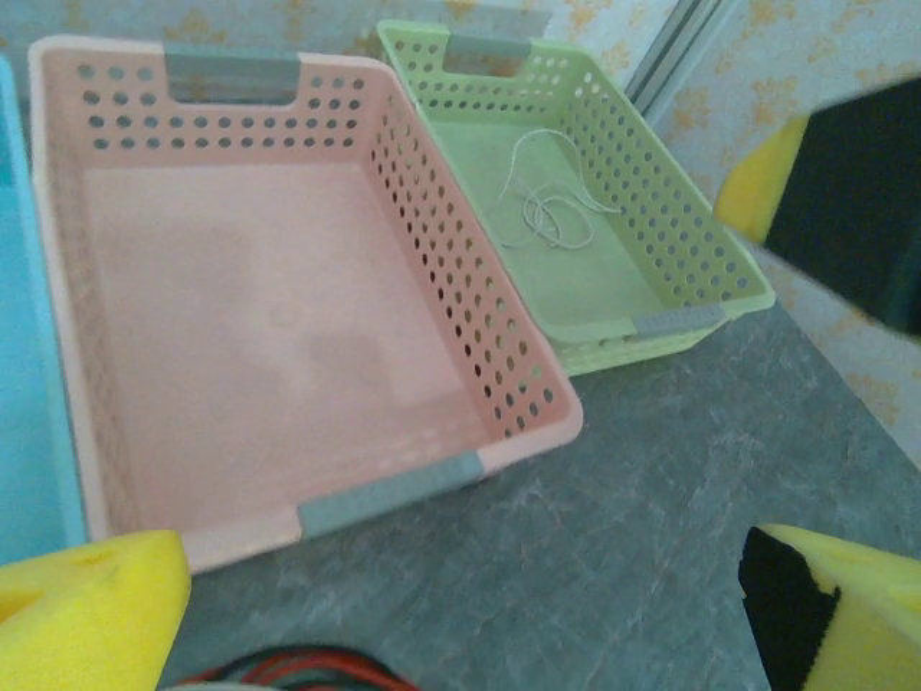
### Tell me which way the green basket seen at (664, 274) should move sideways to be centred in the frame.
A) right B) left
B

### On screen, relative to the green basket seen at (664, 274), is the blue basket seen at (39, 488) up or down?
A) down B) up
A

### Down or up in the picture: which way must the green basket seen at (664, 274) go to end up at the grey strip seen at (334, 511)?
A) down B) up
A

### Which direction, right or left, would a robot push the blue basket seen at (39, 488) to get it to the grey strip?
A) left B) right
B

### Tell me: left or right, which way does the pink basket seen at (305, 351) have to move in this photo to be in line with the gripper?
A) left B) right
B

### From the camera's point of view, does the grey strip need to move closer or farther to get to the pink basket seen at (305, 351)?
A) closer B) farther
B

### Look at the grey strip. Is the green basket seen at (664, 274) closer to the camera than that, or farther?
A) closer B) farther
B

